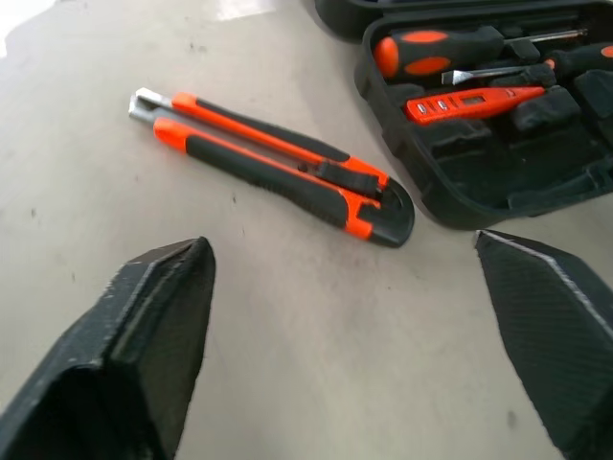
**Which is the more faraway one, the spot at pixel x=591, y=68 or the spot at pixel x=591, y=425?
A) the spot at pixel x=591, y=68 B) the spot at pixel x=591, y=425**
A

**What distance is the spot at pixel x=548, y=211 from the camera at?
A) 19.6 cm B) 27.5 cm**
A

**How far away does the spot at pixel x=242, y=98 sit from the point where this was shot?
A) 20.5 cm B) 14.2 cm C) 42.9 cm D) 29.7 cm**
A

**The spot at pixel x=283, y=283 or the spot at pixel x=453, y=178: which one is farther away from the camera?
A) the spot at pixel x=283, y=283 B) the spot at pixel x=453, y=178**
B

